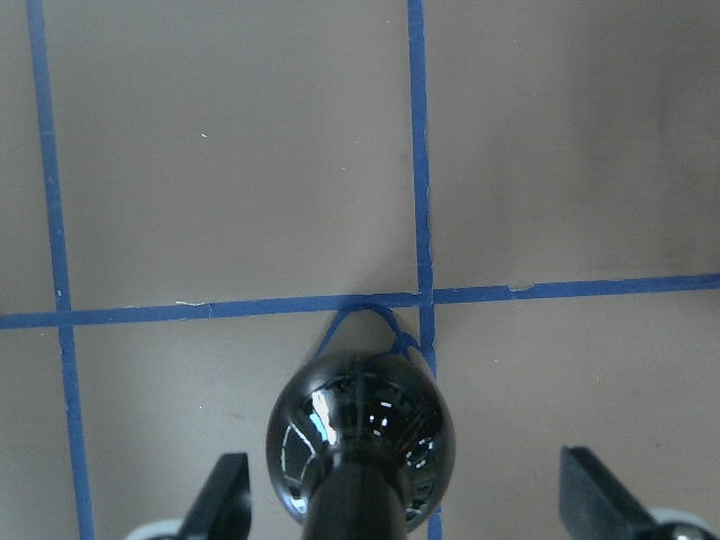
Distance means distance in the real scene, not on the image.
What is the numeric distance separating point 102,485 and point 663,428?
0.39 metres

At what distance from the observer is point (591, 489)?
12.6 centimetres

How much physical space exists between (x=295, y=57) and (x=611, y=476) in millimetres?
295

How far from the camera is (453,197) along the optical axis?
0.34m

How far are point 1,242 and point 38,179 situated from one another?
50 millimetres

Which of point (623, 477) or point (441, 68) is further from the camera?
point (623, 477)

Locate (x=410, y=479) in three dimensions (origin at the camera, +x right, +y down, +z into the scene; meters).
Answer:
(0.015, 0.074, 0.181)

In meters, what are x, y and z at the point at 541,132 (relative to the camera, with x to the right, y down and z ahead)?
(0.113, -0.087, 0.334)

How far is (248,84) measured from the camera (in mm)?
333

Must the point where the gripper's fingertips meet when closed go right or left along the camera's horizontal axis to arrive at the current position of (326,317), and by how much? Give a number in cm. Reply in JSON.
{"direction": "left", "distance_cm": 3.7}

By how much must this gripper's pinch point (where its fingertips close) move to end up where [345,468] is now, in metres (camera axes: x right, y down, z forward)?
(-0.017, 0.004, 0.005)

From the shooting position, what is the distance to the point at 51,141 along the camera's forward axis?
0.34m

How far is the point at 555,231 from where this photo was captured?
1.113 feet

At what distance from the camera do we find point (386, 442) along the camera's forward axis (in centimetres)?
18.0

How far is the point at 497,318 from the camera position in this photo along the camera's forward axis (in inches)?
13.56

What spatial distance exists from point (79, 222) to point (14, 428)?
0.15 metres

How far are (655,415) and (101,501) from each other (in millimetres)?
383

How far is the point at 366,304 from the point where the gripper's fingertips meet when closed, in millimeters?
188

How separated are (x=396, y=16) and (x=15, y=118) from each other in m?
0.26

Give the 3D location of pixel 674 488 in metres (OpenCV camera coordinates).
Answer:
(0.211, 0.152, 0.353)

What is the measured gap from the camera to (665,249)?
0.34m

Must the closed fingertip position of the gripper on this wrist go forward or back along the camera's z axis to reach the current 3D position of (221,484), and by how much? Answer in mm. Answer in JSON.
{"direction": "back", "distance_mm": 33}

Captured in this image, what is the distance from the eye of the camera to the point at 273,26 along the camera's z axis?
0.33 metres

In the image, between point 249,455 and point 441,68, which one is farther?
point 249,455
